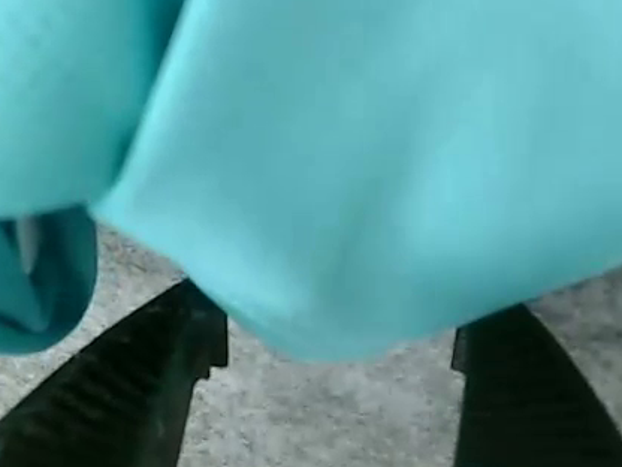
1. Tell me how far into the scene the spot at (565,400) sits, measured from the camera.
It's about 9.6 cm away.
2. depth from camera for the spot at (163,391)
9.8 cm from the camera.
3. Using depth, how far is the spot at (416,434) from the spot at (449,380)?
Estimated: 2.1 cm.
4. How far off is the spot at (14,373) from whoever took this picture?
The spot at (14,373) sits about 17.8 cm away.
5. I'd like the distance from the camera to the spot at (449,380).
Its depth is about 13.7 cm.
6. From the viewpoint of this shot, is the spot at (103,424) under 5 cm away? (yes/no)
no
